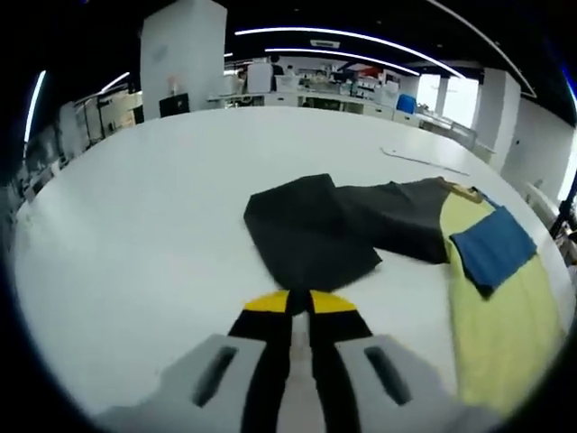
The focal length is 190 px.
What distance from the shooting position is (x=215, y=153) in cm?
34.0

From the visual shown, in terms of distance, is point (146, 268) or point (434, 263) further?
point (434, 263)

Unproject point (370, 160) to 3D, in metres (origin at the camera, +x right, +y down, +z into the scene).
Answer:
(0.145, -0.106, 0.350)

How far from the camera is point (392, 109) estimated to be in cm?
190.6

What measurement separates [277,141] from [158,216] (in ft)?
0.97

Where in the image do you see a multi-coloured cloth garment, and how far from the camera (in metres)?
(397, 234), 0.173 metres

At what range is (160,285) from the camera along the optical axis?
122mm

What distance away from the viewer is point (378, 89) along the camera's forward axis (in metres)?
2.01

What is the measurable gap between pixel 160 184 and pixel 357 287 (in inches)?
12.10

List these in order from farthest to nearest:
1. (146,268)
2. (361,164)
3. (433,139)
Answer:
1. (433,139)
2. (361,164)
3. (146,268)

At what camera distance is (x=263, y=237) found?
6.65 inches

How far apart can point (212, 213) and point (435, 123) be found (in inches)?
123.10

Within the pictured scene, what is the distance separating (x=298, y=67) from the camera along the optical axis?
15.865ft

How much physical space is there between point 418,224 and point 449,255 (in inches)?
2.03

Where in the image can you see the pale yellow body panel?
[500,334]

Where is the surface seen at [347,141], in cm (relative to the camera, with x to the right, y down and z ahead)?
(12.6, -18.0, 44.0)

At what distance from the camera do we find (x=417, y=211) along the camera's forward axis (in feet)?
0.70

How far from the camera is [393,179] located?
28.9 centimetres

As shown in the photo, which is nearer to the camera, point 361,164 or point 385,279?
point 385,279
